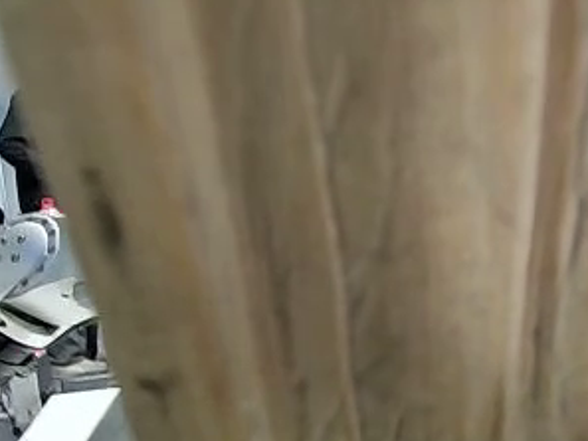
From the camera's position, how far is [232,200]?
0.05m

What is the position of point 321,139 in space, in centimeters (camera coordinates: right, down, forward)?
(0.2, -0.7, 5.1)

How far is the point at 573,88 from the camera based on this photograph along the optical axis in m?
0.05

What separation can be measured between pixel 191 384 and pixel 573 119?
4.0 cm

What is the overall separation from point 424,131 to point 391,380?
0.89 inches

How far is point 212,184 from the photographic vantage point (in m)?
0.05

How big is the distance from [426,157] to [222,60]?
0.058ft

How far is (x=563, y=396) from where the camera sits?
0.05 meters

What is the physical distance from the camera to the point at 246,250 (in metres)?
0.05

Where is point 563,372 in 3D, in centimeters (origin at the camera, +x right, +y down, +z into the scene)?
(2.5, 1.4, 5.2)

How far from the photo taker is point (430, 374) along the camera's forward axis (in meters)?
0.05

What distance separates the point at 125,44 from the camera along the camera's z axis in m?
0.05

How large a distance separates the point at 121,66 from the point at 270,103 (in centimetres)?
1.1

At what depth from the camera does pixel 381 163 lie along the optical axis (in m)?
0.05

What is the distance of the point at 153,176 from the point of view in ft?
0.17

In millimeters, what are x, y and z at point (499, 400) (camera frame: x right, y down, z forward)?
(20, 17, 54)
